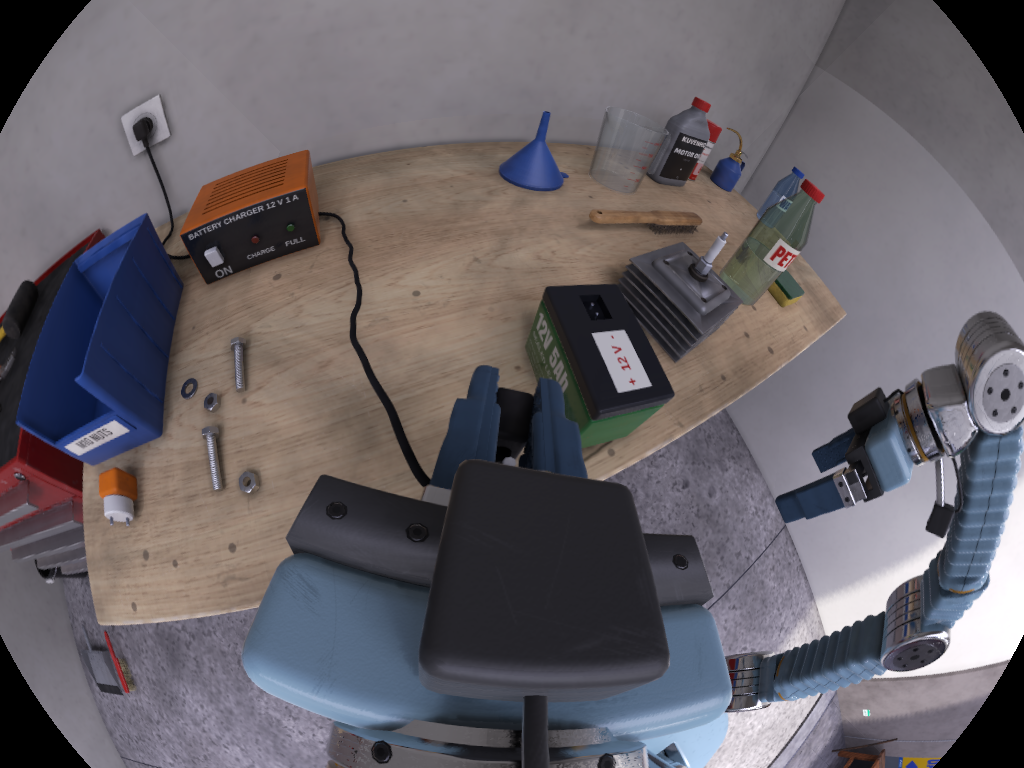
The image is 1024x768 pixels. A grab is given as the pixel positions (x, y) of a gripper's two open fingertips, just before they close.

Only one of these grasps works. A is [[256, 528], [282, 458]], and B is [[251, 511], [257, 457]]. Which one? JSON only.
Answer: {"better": "B", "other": "misses"}

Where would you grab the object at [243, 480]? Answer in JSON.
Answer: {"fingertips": [[243, 505], [259, 463]]}

